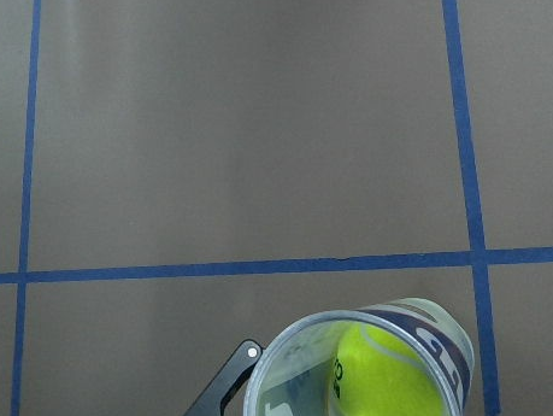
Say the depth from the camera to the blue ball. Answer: There isn't a blue ball in this view.
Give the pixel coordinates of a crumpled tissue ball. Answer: This photo doesn't show any crumpled tissue ball.
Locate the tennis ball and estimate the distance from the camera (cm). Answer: (x=393, y=381), 26.7 centimeters
